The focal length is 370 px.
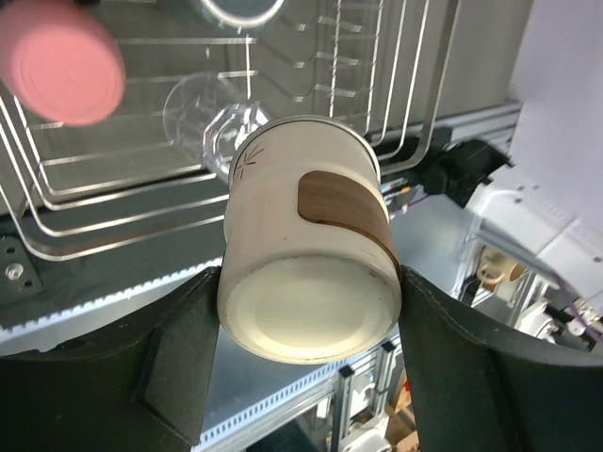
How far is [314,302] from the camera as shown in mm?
124

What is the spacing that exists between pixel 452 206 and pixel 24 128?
691 mm

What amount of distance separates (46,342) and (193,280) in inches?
15.24

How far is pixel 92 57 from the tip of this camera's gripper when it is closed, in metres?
0.173

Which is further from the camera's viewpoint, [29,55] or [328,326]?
[29,55]

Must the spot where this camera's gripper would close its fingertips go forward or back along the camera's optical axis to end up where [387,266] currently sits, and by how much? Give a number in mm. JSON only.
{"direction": "back", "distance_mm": 30}

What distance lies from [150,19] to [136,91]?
2.48 inches

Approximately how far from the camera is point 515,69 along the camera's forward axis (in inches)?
27.49

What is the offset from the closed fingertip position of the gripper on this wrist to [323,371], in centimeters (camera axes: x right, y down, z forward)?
(3.5, 28.1, 61.1)

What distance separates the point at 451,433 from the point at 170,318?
0.235 feet

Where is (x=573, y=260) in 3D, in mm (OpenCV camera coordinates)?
(296, 37, 403)

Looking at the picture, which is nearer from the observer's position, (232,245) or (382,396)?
(232,245)

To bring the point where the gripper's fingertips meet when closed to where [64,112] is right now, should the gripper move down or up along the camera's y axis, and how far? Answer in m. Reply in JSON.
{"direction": "up", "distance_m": 0.085}

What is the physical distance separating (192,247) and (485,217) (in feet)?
1.225

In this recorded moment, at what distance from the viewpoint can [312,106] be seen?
17.86 inches

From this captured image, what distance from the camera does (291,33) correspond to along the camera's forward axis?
0.395 metres

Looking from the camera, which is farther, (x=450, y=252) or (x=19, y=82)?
(x=450, y=252)

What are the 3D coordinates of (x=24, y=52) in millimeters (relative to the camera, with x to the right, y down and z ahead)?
(-144, -89, 187)

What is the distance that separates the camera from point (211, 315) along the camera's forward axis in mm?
121

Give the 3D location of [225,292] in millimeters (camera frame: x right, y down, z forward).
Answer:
(-26, 21, 120)

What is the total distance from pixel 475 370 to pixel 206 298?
0.078 metres

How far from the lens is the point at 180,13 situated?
327 mm

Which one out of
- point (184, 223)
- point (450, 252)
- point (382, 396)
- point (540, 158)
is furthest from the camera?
point (382, 396)

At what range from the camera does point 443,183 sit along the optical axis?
480 mm

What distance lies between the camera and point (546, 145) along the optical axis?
2.312 feet

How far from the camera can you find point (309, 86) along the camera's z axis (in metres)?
0.438

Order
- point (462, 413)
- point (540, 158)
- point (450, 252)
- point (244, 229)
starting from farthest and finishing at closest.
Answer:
point (450, 252)
point (540, 158)
point (244, 229)
point (462, 413)
